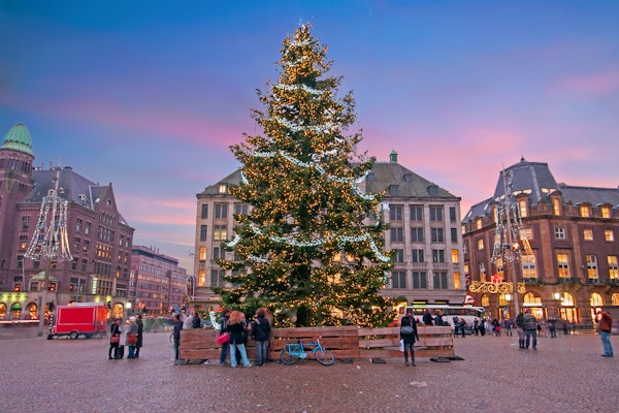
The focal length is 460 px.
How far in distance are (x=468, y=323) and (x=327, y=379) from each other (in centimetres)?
4079

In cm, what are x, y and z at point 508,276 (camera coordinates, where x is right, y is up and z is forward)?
(3063, -1074, 7106)

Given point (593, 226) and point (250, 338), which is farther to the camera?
point (593, 226)

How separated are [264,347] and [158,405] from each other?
24.0ft

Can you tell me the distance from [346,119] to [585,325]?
2079 inches

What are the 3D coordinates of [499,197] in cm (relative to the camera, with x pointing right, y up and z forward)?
(3145, 145, 7612)

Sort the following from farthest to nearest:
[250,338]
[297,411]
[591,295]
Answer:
1. [591,295]
2. [250,338]
3. [297,411]

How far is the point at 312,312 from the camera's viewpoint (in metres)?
19.8

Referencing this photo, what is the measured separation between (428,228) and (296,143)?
4802 cm

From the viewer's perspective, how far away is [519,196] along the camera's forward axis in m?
69.9

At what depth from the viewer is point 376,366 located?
16344 millimetres

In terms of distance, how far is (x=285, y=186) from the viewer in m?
19.9

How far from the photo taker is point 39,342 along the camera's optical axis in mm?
33625

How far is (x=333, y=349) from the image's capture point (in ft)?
56.8

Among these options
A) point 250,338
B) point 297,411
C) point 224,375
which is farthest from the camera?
point 250,338

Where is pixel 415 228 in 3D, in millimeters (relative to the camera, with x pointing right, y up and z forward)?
(15247, -3198, 66438)

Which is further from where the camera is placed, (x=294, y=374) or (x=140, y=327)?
(x=140, y=327)

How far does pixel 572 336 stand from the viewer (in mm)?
40250

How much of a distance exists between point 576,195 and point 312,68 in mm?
64643

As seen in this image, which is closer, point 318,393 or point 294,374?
point 318,393

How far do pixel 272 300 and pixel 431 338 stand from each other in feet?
21.7

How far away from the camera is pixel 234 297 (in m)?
20.2

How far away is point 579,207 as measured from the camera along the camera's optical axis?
6919 cm
